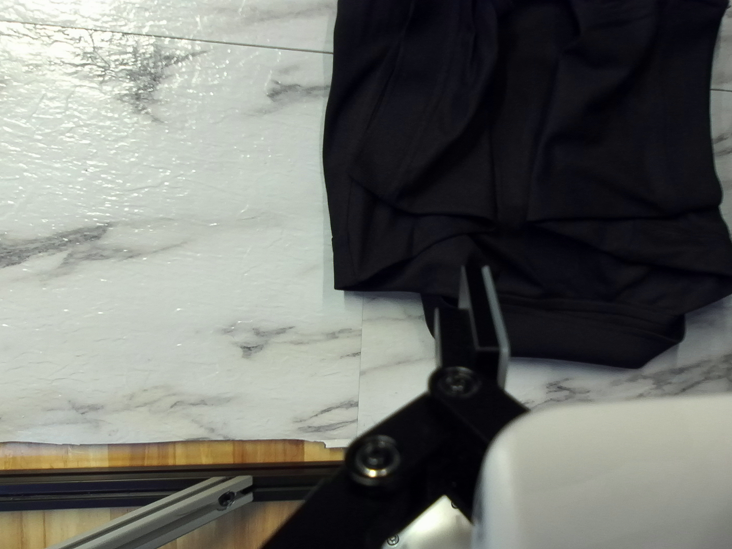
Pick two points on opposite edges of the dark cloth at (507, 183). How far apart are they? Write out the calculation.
Physical span ≈ 27.8 cm
Edge pixels: (326, 183), (719, 183)
Span in pixels = 719 − 326 = 393 px
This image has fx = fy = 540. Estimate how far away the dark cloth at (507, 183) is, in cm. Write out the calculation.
Depth = focal length × physical span / span in pixels = 540 × 27.8 / 393 = 38.2 cm
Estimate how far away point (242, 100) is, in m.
0.35
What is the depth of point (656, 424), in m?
0.08
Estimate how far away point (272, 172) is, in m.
0.36
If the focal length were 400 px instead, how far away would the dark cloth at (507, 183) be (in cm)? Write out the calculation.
Depth = focal length × physical span / span in pixels = 400 × 27.8 / 393 = 28.3 cm
